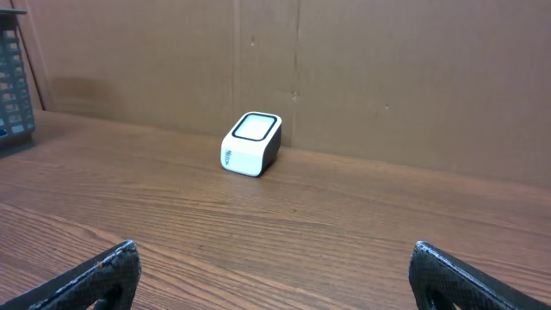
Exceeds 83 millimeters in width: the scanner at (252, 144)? Yes
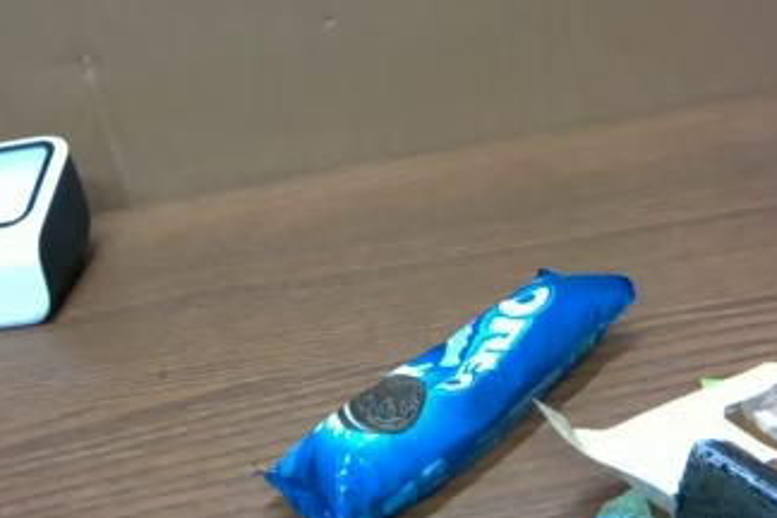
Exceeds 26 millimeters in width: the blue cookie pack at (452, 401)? Yes
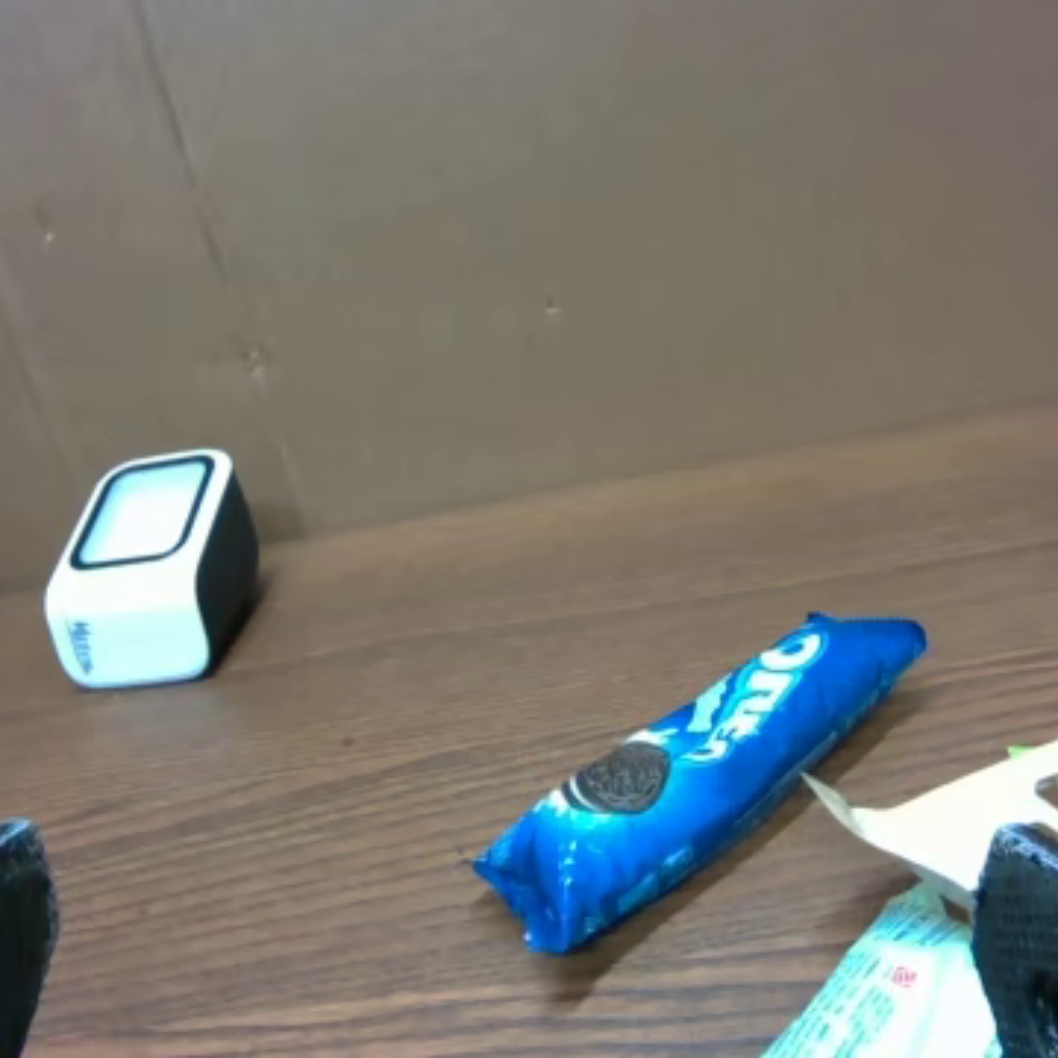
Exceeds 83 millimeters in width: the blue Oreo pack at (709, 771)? No
